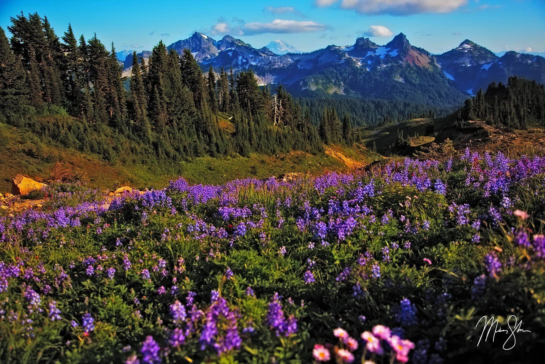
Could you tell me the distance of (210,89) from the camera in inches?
3088

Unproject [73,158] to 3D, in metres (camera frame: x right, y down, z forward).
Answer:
(-26.53, -3.16, 41.47)

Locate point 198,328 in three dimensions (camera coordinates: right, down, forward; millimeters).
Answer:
(-756, 1499, 3189)

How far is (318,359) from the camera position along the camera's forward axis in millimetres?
2695

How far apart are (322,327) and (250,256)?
146 centimetres

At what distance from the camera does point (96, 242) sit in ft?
20.6

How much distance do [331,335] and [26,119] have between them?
53.9 metres

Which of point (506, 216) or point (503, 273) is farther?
point (506, 216)

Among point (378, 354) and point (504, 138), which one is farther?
point (504, 138)

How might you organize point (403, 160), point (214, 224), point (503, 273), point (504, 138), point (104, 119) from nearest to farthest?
point (503, 273), point (214, 224), point (403, 160), point (504, 138), point (104, 119)

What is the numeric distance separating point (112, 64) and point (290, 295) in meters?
62.8

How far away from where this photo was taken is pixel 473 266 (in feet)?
13.0

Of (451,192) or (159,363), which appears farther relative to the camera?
(451,192)

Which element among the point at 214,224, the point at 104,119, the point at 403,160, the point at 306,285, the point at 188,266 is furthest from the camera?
the point at 104,119

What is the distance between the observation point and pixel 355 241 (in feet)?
16.5

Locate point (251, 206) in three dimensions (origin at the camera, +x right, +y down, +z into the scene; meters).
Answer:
(-0.48, 0.54, 6.89)

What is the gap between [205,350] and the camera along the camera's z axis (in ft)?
9.32

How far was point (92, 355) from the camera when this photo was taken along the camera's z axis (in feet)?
10.6

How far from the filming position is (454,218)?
5484 millimetres

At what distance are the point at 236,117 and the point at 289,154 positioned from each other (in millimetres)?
15362

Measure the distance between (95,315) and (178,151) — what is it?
53.0 meters

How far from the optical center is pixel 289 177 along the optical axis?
49.6ft

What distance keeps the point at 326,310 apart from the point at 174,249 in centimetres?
275
